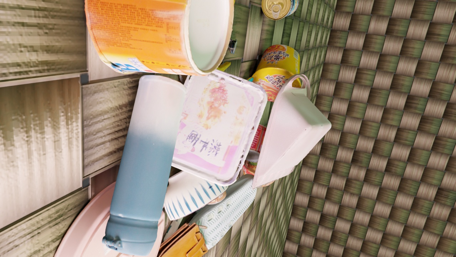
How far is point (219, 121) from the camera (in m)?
0.517
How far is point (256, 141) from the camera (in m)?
0.896
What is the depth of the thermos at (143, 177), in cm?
41.6
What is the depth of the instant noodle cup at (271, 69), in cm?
91.1
